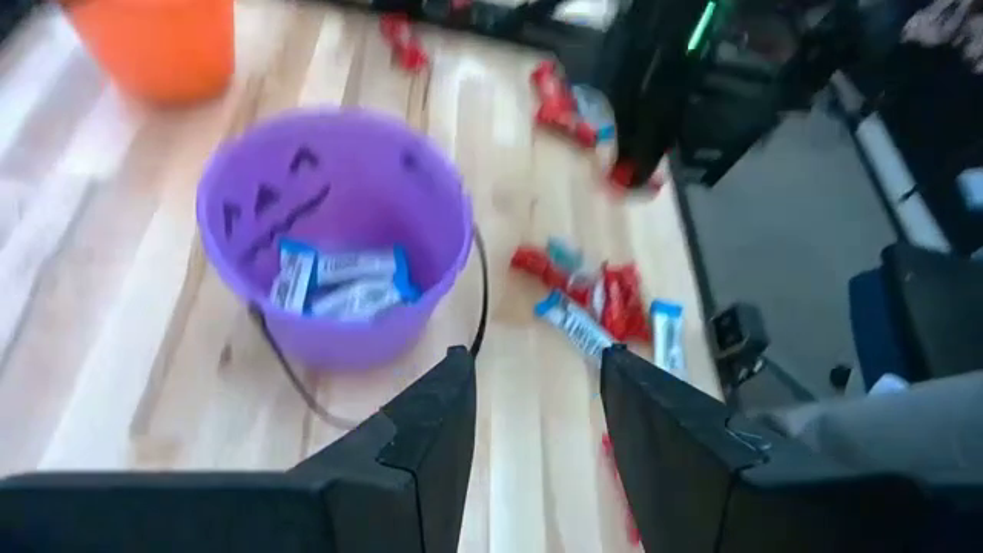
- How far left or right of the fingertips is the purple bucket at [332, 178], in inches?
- Left 5.8 inches.
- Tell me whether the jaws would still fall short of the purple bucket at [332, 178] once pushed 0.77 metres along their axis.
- No.
